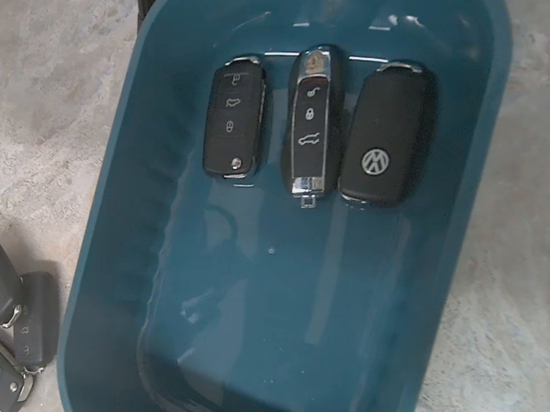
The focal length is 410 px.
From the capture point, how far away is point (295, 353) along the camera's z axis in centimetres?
23.0

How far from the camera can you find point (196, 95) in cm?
26.0

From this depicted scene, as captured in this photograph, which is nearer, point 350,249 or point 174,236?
point 350,249

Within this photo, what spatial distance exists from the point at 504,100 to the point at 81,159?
0.271 m

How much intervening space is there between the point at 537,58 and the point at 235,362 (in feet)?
0.702

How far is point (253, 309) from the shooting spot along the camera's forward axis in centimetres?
24.0

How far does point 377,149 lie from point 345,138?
0.069 ft

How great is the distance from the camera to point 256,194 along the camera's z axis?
0.826 feet

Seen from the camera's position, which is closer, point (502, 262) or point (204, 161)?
point (502, 262)

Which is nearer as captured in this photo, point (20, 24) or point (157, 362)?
point (157, 362)

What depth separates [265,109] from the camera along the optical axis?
257 millimetres

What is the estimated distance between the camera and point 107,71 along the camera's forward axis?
12.05 inches

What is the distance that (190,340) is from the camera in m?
0.245

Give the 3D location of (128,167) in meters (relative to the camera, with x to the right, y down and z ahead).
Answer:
(-0.083, -0.020, 0.220)

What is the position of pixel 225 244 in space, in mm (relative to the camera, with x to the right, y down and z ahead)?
(-32, 23, 251)

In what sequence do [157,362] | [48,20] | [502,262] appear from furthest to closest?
[48,20], [157,362], [502,262]

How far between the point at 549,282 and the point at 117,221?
0.216 meters

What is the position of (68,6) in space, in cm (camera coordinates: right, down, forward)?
(-17.5, -15.6, 32.9)

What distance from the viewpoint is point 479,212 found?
0.746 ft

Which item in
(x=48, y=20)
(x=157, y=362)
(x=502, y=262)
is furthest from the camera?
(x=48, y=20)

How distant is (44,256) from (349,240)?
0.231 metres

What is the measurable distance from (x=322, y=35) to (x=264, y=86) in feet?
0.132

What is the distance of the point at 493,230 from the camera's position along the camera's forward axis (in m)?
0.224
